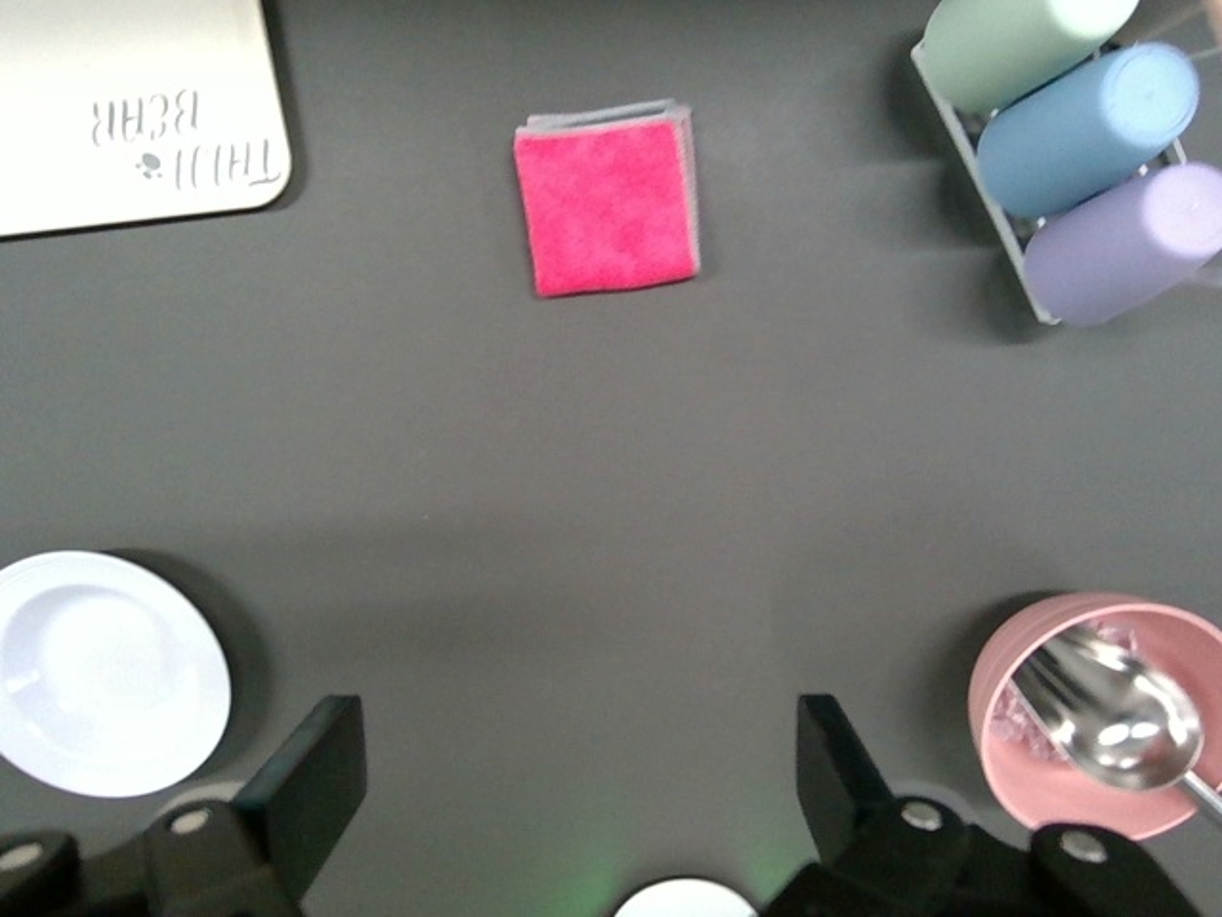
[request] To hold on to the plate at [117, 696] for as long as possible while panning, which way should the camera go, left or right?
[reply] left
[request] If this photo were printed across a two-page spread, which page would the plate at [117, 696] be on, right or left?
[reply] left
